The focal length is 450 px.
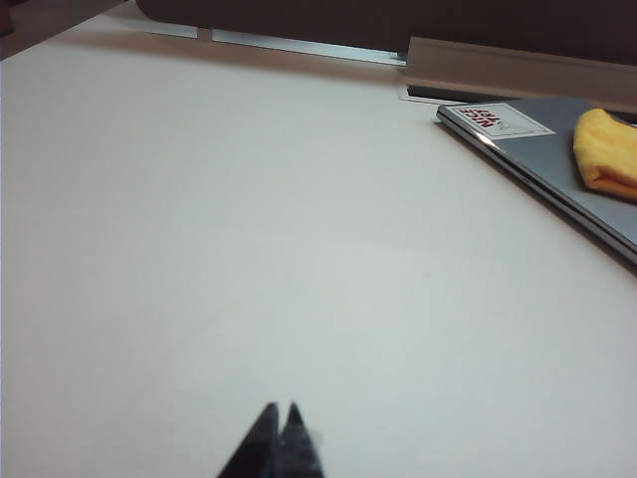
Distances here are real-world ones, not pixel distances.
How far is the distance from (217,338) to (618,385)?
0.767ft

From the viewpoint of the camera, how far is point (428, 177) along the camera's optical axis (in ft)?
1.44

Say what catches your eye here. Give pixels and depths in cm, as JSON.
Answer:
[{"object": "white sticker", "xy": [503, 119], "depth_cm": 52.6}]

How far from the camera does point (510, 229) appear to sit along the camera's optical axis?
382mm

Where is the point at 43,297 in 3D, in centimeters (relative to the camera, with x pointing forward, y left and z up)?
(27.1, 16.9, -3.4)

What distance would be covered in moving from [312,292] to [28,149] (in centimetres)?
29.9

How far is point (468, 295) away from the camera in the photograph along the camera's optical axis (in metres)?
0.31

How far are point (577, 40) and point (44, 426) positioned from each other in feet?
2.55

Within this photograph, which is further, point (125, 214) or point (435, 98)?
point (435, 98)

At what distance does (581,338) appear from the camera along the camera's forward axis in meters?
0.29

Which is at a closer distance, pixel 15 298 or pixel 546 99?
pixel 15 298

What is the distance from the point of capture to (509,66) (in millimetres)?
676

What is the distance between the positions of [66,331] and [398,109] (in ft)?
1.50

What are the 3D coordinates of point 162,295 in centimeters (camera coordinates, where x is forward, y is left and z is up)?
(28.2, 10.2, -3.4)

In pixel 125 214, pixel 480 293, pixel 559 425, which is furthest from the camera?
pixel 125 214

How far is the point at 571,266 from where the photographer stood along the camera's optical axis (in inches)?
13.77

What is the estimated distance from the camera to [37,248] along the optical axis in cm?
30.4

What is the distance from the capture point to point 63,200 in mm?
349
